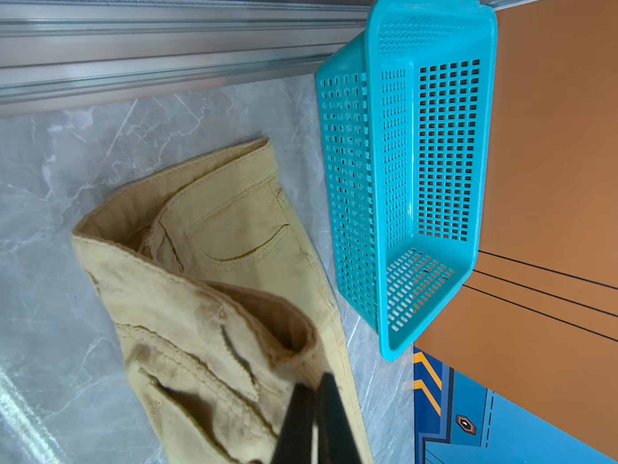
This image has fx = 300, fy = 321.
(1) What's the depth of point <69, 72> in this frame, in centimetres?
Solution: 21.0 cm.
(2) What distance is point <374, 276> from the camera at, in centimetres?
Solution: 32.8 cm.
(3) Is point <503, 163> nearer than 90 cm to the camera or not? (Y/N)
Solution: Y.
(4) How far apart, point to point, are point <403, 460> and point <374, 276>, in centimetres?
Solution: 67.4 cm.
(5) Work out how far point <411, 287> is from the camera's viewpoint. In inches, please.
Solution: 17.3 in.
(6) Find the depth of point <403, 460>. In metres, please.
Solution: 0.759 m.
